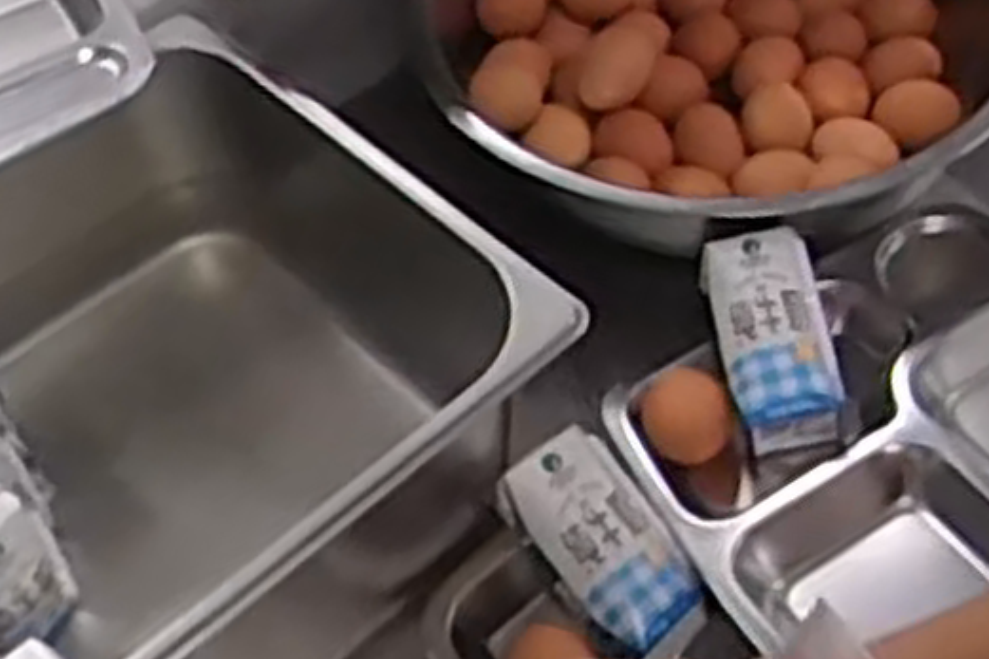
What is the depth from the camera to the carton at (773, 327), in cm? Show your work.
Edge pixels: (746, 233), (802, 449)
Actual span across the view ≈ 11.0 cm
Span in the image = √((802 - 746)² + (449 - 233)²) = 223 px
Focal length ≈ 1510 px
Distance from the camera = focal length × actual span / span in the image = 1510 × 11.0 / 223 = 74.5 cm
